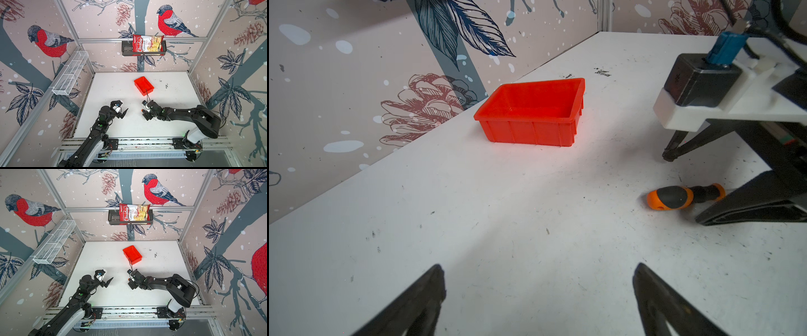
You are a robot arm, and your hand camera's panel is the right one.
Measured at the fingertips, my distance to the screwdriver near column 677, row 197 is 0.199 metres.
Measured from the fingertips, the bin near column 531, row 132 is 0.270 metres away.
